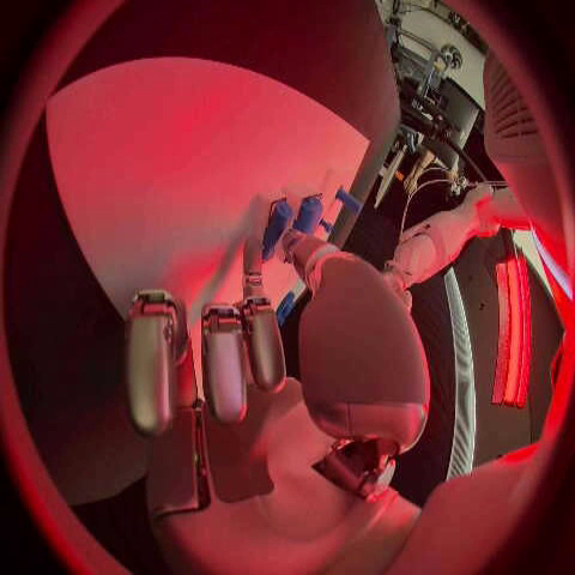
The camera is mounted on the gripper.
1. Distance from camera: which is greater, the surface at x=318, y=131 or the surface at x=158, y=242?
The surface at x=318, y=131 lies farther out.
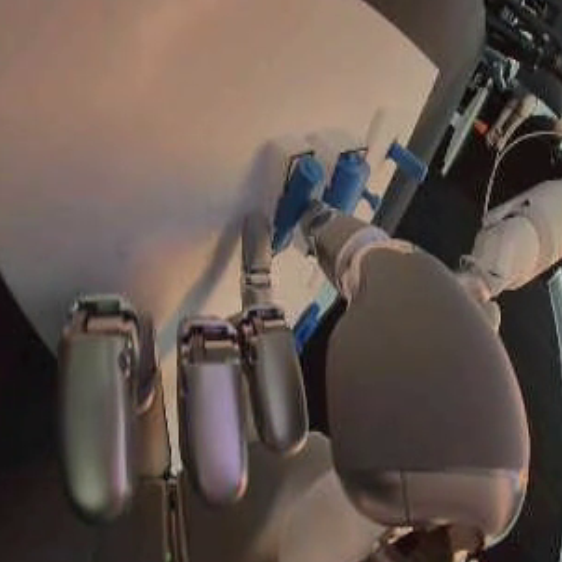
2. Distance from camera: which is greater, the surface at x=222, y=162 or the surface at x=196, y=54?
The surface at x=222, y=162 lies farther out.
